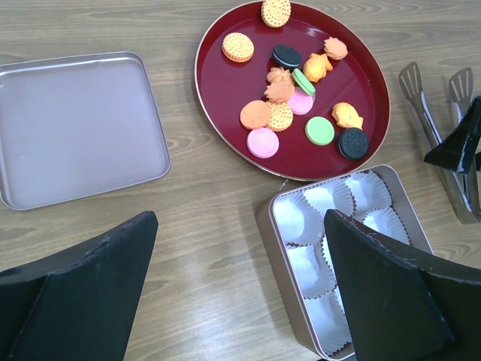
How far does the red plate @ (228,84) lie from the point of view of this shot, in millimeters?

About 419 millimeters from the camera.

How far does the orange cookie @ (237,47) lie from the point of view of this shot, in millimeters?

About 429 millimeters from the camera.

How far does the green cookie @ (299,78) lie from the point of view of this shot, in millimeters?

About 421 millimeters from the camera.

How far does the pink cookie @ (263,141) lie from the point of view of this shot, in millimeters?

About 398 millimeters from the camera.

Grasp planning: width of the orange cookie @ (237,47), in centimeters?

That'd be about 4.7 centimeters.

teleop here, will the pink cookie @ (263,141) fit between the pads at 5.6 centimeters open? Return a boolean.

true

